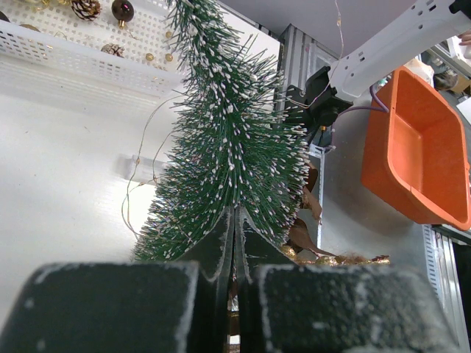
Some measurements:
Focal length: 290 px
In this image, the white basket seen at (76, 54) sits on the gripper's left.
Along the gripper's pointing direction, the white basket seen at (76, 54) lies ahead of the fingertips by 29 cm.
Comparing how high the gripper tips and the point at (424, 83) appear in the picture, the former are lower.
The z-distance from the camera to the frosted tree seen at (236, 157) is 14 cm.
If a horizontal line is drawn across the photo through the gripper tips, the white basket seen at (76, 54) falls above it.
